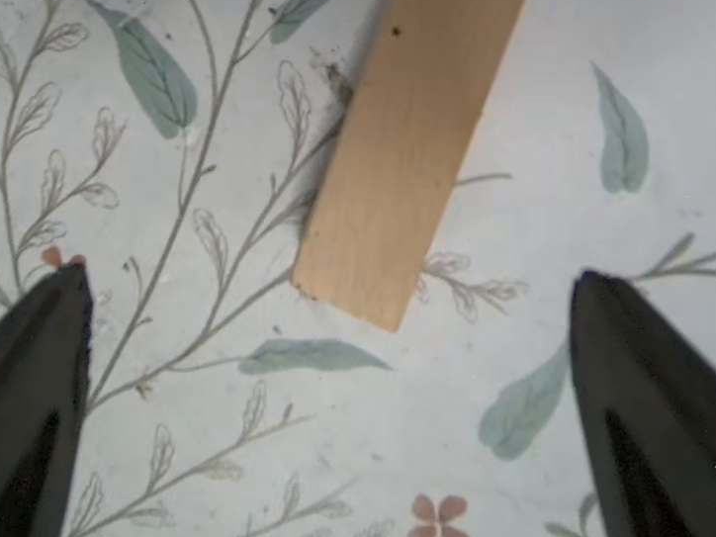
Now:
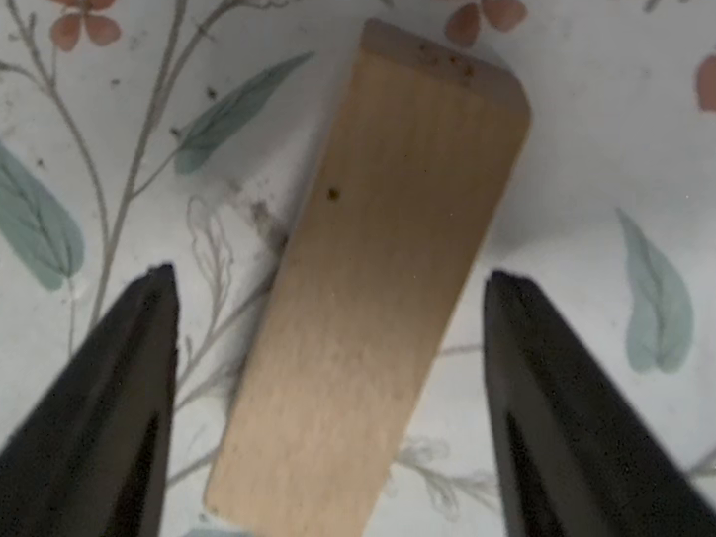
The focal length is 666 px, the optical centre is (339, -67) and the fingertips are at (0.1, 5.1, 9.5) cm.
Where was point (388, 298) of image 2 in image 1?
[432, 111]
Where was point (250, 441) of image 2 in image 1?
[328, 228]
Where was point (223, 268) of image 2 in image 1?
[302, 117]
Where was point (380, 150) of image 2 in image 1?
out of view
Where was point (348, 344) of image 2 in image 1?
[403, 148]
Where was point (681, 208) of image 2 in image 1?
[638, 62]
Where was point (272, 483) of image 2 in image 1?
[343, 259]
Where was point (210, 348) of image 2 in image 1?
[290, 183]
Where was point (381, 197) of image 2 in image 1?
[429, 33]
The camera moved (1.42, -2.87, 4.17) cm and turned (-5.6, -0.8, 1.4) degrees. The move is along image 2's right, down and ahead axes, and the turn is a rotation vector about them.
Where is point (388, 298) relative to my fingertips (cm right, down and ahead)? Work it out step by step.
Same point in image 1: (432, 111)
Lens distortion: small
Without the rotation = (432, 111) rotated by (5.6, 0.8, -1.4) degrees = (443, 41)
Parallax in y = 41 − 298 = -257 px
Pixels from centre = 41 − (-67) = 108 px
Depth = (focal length × move down − pixels from centre × move ahead) / parallax = (666 × (-2.87) − 108 × 4.17) / (-257) = (-1911.42 − 450.36) / (-257) = -2361.78 / (-257) = 9.2 cm
Right of the camera ≈ 0.7 cm
Down from the camera ≈ 4.7 cm
Offset = (right, down, depth) − fingertips = (0.7, 4.7, 9.2) − (0.1, 5.1, 9.5) = (0.6, -0.4, -0.3) cm
Is that point where the fingertips would close? yes
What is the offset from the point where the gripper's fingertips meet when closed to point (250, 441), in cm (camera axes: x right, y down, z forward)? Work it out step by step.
Same point in image 1: (328, 228)
Lens distortion: small
Without the rotation = (328, 228) rotated by (5.6, 0.8, -1.4) degrees = (344, 153)
Parallax in y = 153 − 441 = -288 px
Pixels from centre = 153 − (-67) = 220 px
Depth = (focal length × move down − pixels from centre × move ahead) / parallax = (666 × (-2.87) − 220 × 4.17) / (-288) = (-1911.42 − 917.4) / (-288) = -2828.82 / (-288) = 9.8 cm
Right of the camera ≈ -1.3 cm
Down from the camera ≈ 7.0 cm
Offset = (right, down, depth) − fingertips = (-1.3, 7.0, 9.8) − (0.1, 5.1, 9.5) = (-1.4, 1.9, 0.3) cm
Is that point where the fingertips would close? no
